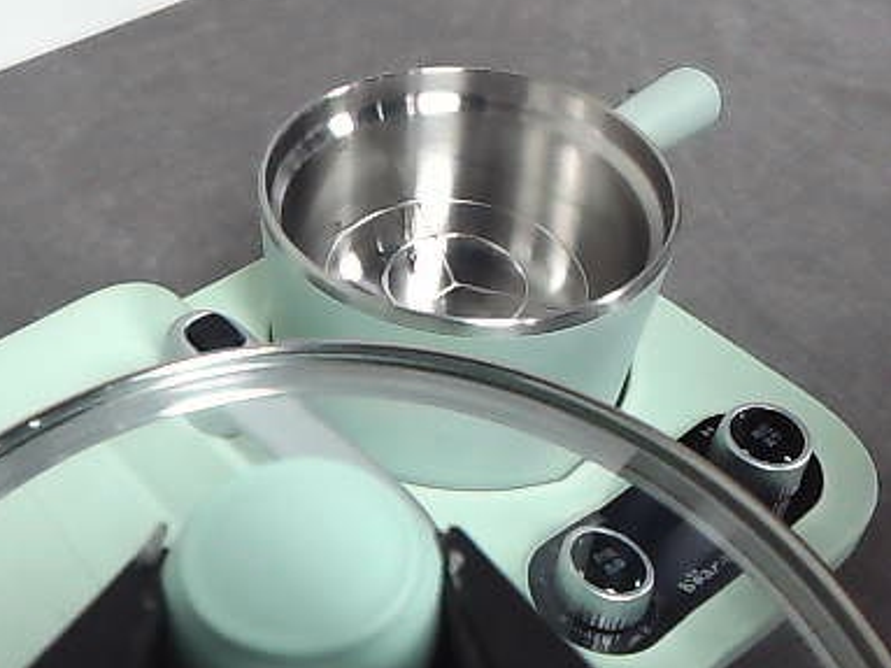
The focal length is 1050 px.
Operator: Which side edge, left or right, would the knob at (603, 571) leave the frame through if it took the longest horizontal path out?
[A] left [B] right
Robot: [A] left
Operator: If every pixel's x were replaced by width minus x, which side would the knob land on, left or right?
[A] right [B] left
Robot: [B] left
